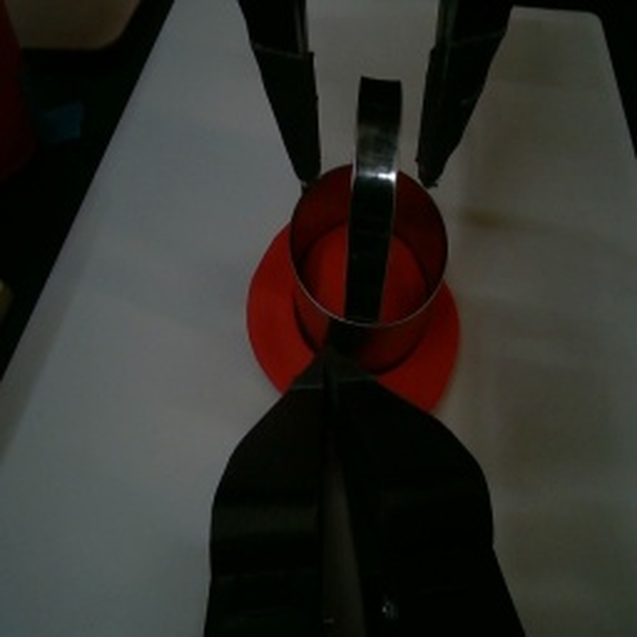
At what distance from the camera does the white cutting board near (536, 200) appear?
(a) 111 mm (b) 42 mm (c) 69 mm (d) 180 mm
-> d
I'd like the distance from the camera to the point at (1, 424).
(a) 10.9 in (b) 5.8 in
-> b
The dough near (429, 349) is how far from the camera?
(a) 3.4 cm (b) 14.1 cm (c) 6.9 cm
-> b
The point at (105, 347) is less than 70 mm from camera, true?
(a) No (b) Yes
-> a
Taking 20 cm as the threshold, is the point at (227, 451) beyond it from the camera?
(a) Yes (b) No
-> b
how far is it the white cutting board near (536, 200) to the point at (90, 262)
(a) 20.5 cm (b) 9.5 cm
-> a
